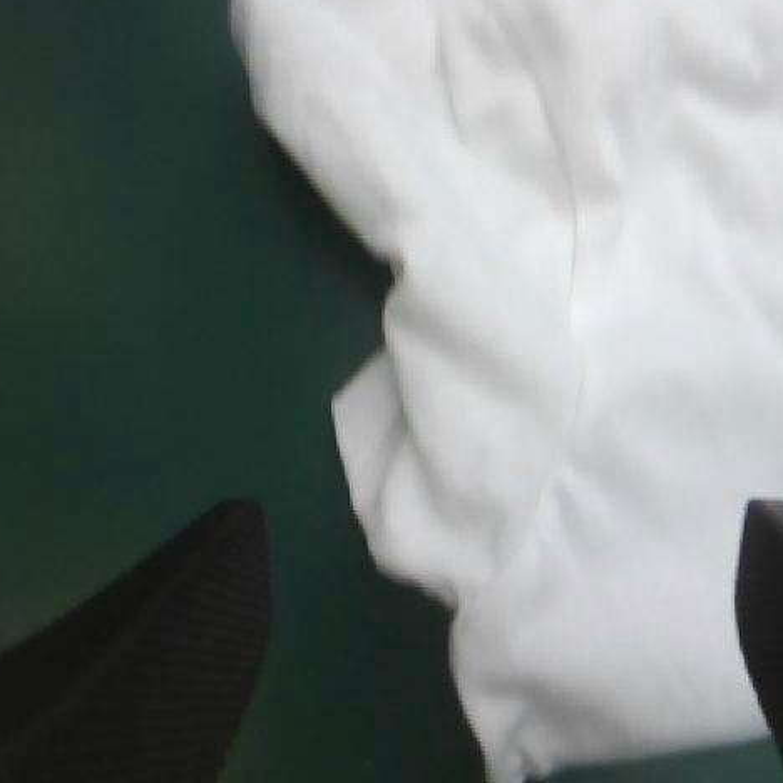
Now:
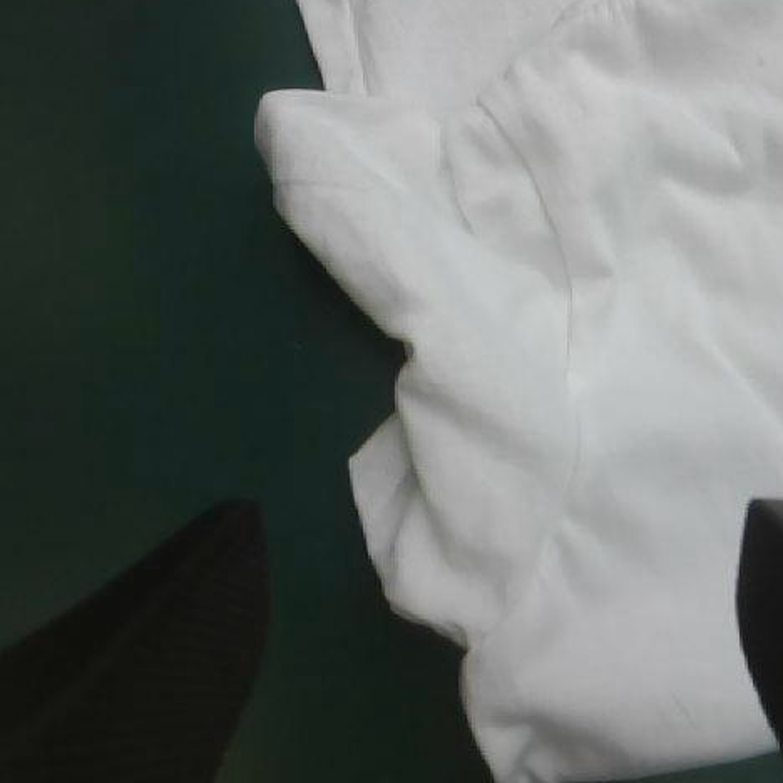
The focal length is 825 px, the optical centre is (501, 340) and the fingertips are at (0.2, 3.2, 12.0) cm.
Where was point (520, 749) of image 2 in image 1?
[512, 722]
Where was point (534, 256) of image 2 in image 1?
[536, 173]
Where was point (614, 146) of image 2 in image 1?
[626, 44]
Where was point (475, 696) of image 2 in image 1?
[465, 663]
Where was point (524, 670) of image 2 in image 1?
[518, 633]
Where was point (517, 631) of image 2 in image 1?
[512, 590]
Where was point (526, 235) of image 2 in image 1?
[528, 146]
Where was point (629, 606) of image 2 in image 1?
[632, 567]
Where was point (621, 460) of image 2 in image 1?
[626, 405]
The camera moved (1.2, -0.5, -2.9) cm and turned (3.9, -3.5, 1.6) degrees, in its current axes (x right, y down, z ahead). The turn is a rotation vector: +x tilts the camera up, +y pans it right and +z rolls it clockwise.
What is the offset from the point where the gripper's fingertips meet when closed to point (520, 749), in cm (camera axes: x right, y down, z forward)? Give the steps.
In image 1: (512, 722)
Lens distortion: small
With the camera's turn undone = (512, 722) rotated by (-3.9, 3.5, -1.6) degrees = (576, 793)
Shift in x = 576 - 520 = 56 px
Pixels from centre = 576 - 501 = 75 px
Depth = (focal length * move right - pixels from centre * move ahead) / shift = (825 * 1.2 - 75 * (-2.9)) / 56 = (990 - (-217.5)) / 56 = 1207.5 / 56 = 21.6 cm
Right of the camera = (x - centre x) * depth / focal length = (520 - 501) * 21.6 / 825 = 0.5 cm
Down from the camera = (y - centre y) * depth / focal length = (749 - 340) * 21.6 / 825 = 10.7 cm
From the fingertips = (right, down, depth) - fingertips = (0.5, 10.7, 21.6) - (0.2, 3.2, 12.0) = (0.3, 7.5, 9.6) cm
Would closing now pinch that exact spot? no
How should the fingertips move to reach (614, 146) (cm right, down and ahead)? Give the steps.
In image 1: (626, 44)
Lens distortion: small
With the camera's turn undone = (626, 44) rotated by (-3.9, 3.5, -1.6) degrees = (667, 99)
Shift in x = 667 - 614 = 53 px
Pixels from centre = 667 - 501 = 166 px
Depth = (focal length * move right - pixels from centre * move ahead) / shift = (825 * 1.2 - 166 * (-2.9)) / 53 = (990 - (-481.4)) / 53 = 1471.4 / 53 = 27.8 cm
Right of the camera = (x - centre x) * depth / focal length = (614 - 501) * 27.8 / 825 = 3.8 cm
Down from the camera = (y - centre y) * depth / focal length = (146 - 340) * 27.8 / 825 = -6.5 cm
From the fingertips = (right, down, depth) - fingertips = (3.8, -6.5, 27.8) - (0.2, 3.2, 12.0) = (3.6, -9.7, 15.8) cm
Would closing now pinch that exact spot? no
